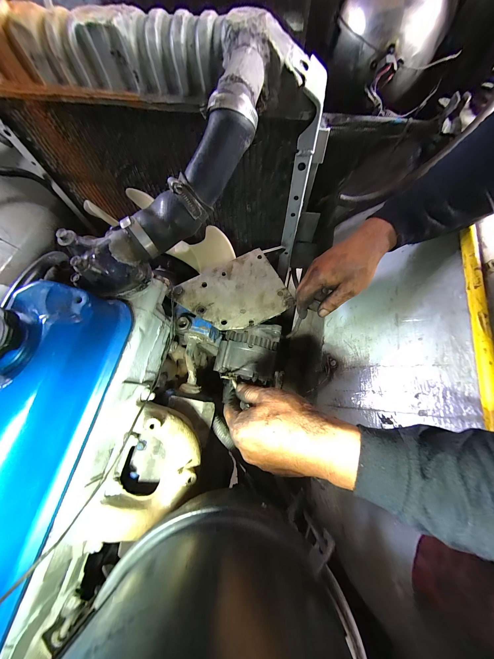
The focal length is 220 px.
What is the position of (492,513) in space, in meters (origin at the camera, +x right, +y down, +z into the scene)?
(0.163, 0.122, 0.144)

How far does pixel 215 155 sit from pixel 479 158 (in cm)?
31.2

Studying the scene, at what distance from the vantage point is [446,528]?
154mm

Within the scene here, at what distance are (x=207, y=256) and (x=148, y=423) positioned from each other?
1.141 feet

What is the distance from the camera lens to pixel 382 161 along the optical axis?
48.8cm

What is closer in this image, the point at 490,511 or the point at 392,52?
the point at 490,511

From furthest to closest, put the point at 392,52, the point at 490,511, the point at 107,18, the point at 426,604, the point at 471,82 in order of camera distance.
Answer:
the point at 471,82, the point at 392,52, the point at 107,18, the point at 426,604, the point at 490,511

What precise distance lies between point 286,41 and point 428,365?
0.442m

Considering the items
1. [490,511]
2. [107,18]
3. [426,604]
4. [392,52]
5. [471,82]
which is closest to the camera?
[490,511]

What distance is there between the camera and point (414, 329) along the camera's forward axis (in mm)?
317

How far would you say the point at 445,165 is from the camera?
0.935 feet

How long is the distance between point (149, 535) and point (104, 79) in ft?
1.843

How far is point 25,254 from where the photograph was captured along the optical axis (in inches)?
21.60

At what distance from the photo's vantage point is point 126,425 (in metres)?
0.296

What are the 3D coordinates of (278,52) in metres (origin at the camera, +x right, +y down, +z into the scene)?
(0.037, -0.321, 0.252)

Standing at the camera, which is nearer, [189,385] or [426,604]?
[426,604]

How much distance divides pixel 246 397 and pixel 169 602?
164mm

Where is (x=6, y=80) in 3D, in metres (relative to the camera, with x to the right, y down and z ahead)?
(-0.377, -0.389, 0.341)

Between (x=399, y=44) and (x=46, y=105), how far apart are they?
1.889 feet

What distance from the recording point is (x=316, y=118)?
29.0 cm

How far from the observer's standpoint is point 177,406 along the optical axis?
36.1cm

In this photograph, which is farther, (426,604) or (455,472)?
(426,604)

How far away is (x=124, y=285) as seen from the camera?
0.297 m
